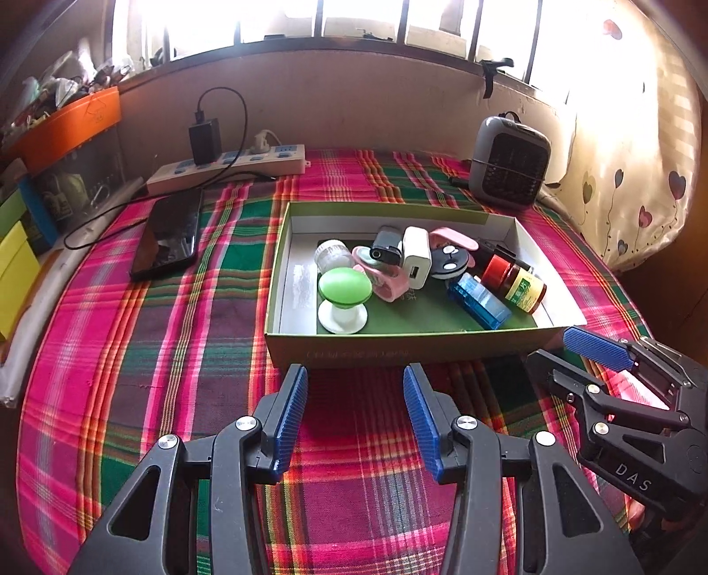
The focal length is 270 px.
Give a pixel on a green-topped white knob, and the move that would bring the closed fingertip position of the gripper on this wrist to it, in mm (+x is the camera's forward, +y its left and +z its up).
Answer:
[343, 288], offset (34, 6, 42)

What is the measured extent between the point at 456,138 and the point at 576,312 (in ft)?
1.38

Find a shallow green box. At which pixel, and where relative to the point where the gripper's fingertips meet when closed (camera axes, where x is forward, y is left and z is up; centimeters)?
(398, 350), offset (2.0, -2.6, 0.7)

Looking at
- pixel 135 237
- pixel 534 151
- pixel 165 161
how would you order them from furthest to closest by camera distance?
1. pixel 165 161
2. pixel 534 151
3. pixel 135 237

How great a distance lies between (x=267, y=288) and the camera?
20.7 cm

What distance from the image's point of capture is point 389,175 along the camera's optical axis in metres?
0.38

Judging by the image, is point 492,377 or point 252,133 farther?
point 252,133

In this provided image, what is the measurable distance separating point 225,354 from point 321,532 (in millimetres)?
125

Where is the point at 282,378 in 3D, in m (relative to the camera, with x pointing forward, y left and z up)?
(0.159, 0.044, -0.048)

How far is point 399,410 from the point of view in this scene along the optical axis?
5.99 inches

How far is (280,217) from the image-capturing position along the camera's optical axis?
0.27 meters

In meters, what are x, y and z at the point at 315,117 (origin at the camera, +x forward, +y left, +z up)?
(0.391, 0.066, 0.317)

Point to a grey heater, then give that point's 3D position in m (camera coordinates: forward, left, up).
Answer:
(509, 162), at (0.295, -0.214, 0.191)

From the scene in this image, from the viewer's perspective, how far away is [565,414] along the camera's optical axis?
14.7cm

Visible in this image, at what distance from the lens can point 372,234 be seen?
10.05 inches

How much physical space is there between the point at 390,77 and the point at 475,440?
0.51 meters

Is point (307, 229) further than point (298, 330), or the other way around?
point (307, 229)

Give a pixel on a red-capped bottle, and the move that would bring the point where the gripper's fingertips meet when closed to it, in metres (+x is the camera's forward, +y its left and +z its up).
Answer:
(516, 281), offset (0.064, -0.133, 0.050)

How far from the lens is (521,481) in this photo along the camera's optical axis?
0.06m

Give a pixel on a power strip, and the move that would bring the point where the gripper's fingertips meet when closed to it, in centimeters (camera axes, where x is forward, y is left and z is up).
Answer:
(230, 166), offset (19.3, 17.3, 22.4)

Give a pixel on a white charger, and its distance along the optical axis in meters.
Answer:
[416,261], 0.195 meters

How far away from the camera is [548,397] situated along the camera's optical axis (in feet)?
0.52
